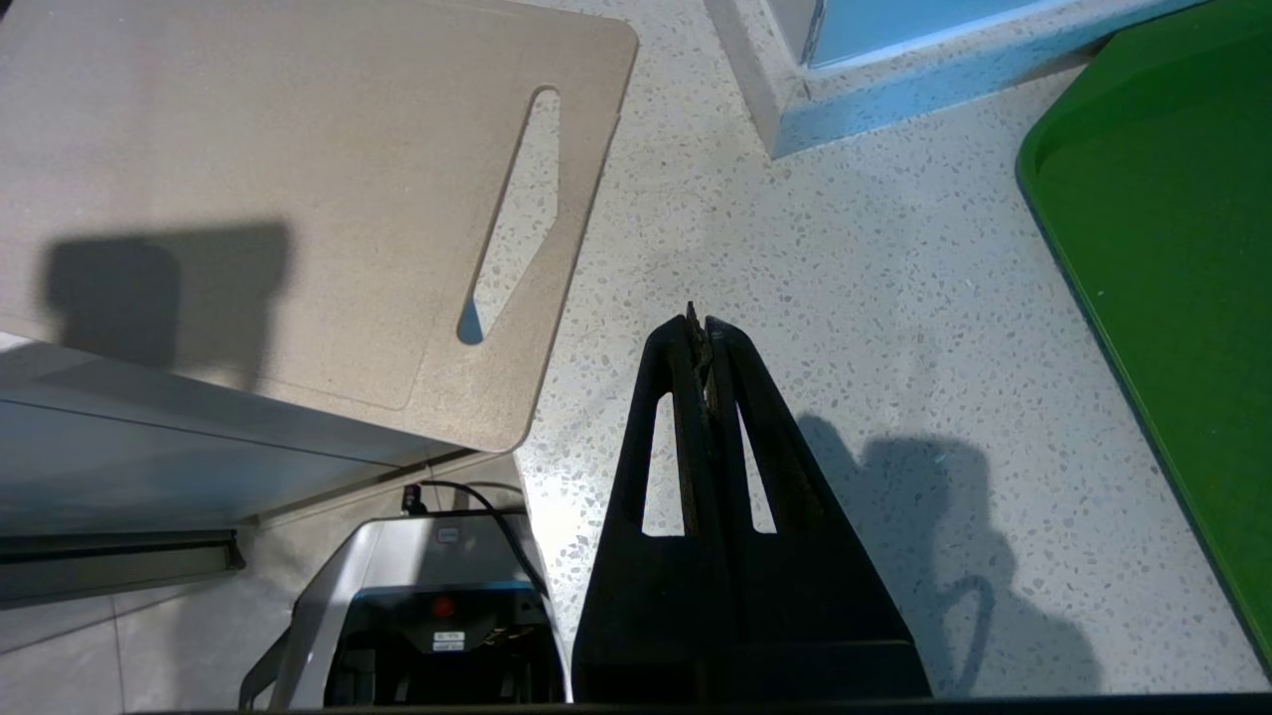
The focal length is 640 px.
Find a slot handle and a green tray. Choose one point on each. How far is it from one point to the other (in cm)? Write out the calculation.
Slot handle: pixel (516, 218), depth ~ 31.7 cm
Green tray: pixel (1174, 229), depth ~ 29.5 cm
Gap in the image plane ~ 31.1 cm
Depth gap = 31.7 - 29.5 = 2.2 cm
Straight-line distance = sqrt(gap in the image plane**2 + depth gap**2) = sqrt(31.1**2 + 2.2**2) = 31.2 cm
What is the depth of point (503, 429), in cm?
29.8
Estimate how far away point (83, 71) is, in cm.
33.5
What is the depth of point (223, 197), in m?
0.314
